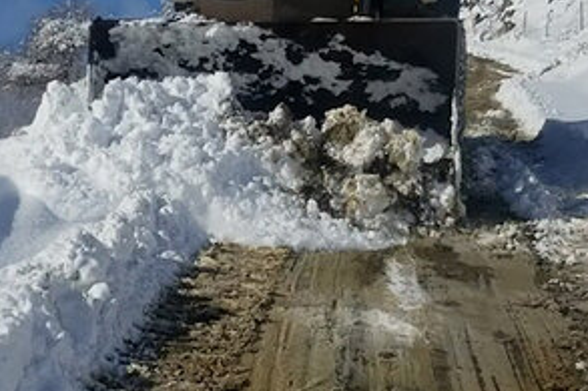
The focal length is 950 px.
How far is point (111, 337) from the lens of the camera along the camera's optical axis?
490 cm

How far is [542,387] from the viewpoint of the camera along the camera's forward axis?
15.3ft

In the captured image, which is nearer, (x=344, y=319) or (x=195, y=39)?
(x=344, y=319)

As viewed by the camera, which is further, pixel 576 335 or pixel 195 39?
pixel 195 39

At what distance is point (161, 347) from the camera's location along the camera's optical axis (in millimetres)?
5022

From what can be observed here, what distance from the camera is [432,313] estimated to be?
18.8ft

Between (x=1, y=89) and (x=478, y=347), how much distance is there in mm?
23752

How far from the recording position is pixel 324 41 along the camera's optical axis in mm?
8032

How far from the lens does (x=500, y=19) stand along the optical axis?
42.2 meters

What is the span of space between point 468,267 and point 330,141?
1759mm

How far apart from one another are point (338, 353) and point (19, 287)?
169cm

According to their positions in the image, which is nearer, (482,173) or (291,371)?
(291,371)

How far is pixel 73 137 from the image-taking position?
7794mm

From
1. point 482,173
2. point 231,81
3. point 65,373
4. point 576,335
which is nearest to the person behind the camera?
point 65,373

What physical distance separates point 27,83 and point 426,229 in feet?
68.2

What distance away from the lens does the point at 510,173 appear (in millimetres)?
9784

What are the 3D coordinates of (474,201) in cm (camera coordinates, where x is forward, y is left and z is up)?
(869, -162, -6)

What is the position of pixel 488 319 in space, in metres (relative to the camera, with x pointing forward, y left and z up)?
(5.65, -1.14, -0.73)

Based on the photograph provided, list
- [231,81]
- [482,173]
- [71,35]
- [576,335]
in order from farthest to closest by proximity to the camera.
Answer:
[71,35] → [482,173] → [231,81] → [576,335]

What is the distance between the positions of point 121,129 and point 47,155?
0.64 metres

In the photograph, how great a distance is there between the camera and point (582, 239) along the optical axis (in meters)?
7.47

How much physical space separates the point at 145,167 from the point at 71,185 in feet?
1.99

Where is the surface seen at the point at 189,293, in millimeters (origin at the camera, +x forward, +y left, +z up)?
(5929, 656, -617)
